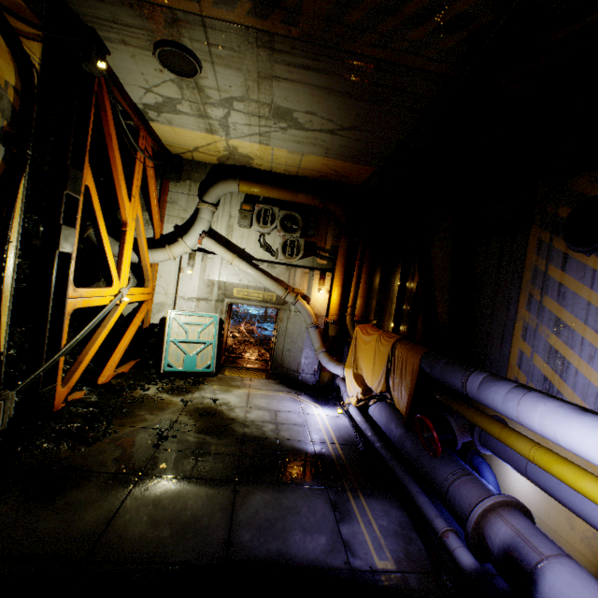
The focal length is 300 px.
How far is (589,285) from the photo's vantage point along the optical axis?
4.21 metres

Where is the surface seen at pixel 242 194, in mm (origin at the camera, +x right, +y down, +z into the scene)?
(-1991, -3669, 10531)

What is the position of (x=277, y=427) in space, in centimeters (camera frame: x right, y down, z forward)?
(-49, 301, 700)

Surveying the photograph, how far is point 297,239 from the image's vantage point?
10203 mm

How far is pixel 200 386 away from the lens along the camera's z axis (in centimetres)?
891

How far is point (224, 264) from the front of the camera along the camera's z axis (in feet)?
33.7

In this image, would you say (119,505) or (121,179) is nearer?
(119,505)

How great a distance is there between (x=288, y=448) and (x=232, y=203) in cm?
807

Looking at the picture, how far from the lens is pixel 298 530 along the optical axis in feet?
13.4

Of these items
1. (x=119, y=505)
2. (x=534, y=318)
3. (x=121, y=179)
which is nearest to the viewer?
(x=119, y=505)

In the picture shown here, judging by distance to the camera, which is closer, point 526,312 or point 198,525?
point 198,525

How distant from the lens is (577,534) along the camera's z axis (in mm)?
3922

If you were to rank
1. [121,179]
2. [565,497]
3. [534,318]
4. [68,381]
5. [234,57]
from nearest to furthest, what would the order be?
[565,497]
[534,318]
[234,57]
[68,381]
[121,179]

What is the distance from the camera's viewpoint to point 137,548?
3.46 m

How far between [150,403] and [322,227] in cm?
773

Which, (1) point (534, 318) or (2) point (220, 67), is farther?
(2) point (220, 67)

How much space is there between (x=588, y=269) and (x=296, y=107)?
237 inches

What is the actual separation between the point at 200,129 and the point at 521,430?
9.75 meters

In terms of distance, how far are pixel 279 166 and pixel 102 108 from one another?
500 centimetres

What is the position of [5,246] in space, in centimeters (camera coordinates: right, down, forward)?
(-401, -72, 408)

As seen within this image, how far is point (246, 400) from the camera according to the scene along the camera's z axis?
27.4ft

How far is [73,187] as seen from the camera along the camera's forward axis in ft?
17.6

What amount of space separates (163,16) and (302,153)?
4.53 m
